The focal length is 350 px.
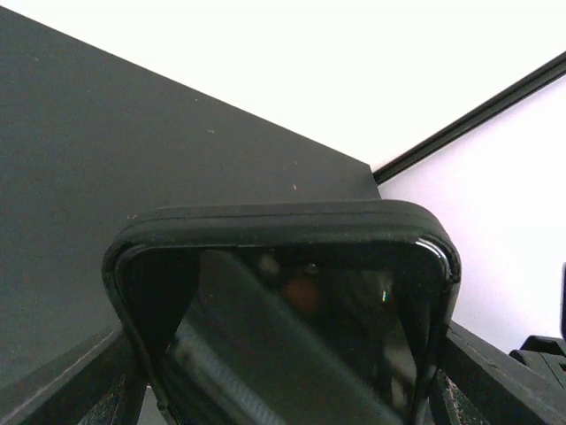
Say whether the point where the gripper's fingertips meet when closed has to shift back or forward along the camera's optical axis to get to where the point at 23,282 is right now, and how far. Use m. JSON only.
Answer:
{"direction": "forward", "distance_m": 0.199}

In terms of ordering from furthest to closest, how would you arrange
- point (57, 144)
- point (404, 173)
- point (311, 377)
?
point (404, 173), point (57, 144), point (311, 377)

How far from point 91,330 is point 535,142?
79.3cm

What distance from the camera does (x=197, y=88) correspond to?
0.56 metres

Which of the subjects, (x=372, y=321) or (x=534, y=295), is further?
(x=534, y=295)

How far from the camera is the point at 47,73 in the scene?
39.7cm

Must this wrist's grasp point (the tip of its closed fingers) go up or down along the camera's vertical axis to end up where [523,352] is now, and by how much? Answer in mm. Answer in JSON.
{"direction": "down", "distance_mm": 25}

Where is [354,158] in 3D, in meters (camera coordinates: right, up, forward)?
(0.169, 0.138, 0.840)

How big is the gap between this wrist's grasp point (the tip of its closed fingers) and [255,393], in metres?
0.02

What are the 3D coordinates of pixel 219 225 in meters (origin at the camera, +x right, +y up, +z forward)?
(-0.014, -0.002, 0.075)

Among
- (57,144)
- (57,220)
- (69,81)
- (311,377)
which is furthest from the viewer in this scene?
(69,81)

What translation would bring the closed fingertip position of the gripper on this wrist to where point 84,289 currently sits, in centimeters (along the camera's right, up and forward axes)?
(-18.9, -3.7, 22.9)

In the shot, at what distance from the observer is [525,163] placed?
2.209ft

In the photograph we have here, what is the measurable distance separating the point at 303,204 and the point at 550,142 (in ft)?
2.54

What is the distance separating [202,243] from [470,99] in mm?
821

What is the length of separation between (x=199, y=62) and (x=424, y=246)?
20.80 inches

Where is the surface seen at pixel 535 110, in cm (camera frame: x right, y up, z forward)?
(49.7, 20.7, 67.9)

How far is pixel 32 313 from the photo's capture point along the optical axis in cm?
29.0

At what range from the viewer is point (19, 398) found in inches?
2.33

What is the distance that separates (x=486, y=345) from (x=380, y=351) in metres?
0.02

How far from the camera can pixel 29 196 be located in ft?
1.08

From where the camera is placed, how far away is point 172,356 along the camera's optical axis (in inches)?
3.64

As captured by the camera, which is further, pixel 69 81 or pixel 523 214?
pixel 523 214

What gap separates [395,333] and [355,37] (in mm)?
552

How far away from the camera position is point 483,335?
0.68 metres

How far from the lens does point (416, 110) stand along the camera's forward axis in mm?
730

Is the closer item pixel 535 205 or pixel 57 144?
pixel 57 144
